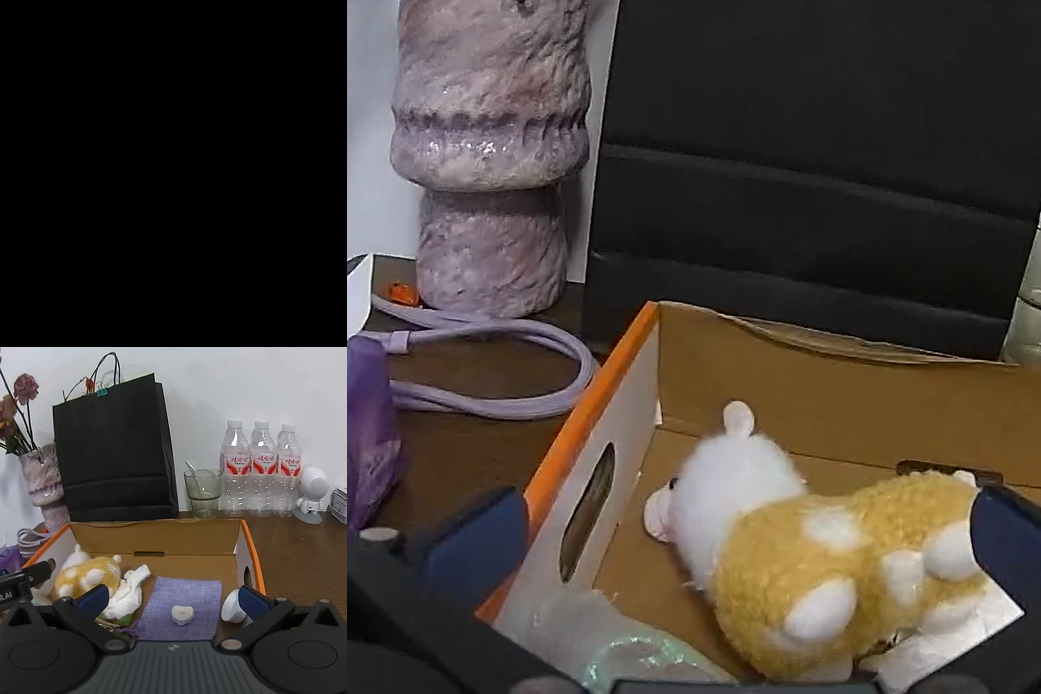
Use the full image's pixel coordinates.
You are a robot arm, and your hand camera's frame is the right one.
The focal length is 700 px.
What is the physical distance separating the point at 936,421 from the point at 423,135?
13.05 inches

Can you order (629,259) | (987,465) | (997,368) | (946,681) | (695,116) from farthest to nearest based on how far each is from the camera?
(629,259), (695,116), (987,465), (997,368), (946,681)

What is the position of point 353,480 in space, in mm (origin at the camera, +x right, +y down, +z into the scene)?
(-138, 54, 255)

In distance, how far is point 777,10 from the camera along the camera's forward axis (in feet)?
1.112

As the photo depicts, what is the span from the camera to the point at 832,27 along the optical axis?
0.339m

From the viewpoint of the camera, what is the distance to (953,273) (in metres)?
0.376

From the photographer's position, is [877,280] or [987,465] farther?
[877,280]

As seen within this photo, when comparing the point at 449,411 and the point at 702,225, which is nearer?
the point at 449,411

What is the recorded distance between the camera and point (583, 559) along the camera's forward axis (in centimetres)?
24.5

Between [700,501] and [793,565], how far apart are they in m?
0.056

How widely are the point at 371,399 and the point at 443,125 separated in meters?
0.187

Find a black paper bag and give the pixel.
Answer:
[840,97]

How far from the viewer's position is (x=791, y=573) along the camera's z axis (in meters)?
0.203

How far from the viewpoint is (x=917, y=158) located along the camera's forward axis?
355 millimetres

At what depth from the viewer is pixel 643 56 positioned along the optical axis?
357 millimetres

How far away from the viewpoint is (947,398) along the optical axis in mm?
321

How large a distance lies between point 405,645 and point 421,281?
1.377 feet

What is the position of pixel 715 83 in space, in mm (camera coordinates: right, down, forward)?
(10, -142, 359)

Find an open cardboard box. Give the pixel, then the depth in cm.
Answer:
(608, 405), 26.0 cm
